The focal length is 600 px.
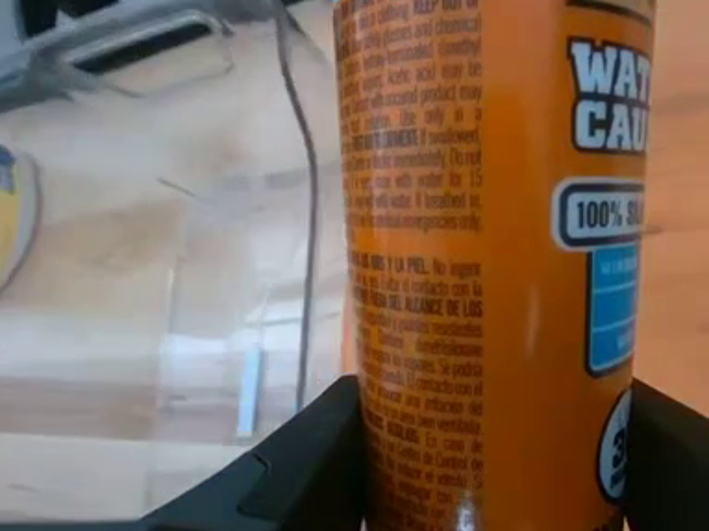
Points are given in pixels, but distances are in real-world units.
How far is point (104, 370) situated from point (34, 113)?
200mm

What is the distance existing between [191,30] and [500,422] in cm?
33.3

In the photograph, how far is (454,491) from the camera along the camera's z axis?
7.5cm

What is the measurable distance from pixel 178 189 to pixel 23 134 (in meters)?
0.170

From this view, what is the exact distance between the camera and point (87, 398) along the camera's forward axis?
335 millimetres

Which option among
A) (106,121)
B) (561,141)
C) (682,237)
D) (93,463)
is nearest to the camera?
(561,141)

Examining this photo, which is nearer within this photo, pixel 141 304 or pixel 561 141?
pixel 561 141

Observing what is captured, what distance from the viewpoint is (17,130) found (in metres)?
0.434

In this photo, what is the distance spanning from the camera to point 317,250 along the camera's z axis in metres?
0.268

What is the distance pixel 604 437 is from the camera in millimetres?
76

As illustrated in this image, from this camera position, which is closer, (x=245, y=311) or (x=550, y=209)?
(x=550, y=209)

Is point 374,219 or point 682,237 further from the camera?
point 682,237

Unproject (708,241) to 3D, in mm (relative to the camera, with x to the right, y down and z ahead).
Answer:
(113, -8, 178)

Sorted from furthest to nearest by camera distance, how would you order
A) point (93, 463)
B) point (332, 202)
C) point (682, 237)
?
point (93, 463) > point (332, 202) > point (682, 237)

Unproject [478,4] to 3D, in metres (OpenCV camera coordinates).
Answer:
(0.014, -0.030, 0.068)

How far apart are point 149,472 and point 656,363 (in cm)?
23.8

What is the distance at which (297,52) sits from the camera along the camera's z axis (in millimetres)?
301

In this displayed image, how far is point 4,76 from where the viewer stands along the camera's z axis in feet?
1.319

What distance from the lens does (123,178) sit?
357 millimetres

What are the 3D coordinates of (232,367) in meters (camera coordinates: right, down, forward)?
(-0.055, 0.047, 0.282)

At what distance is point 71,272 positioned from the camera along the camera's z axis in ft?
1.203

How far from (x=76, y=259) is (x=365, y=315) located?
324 mm
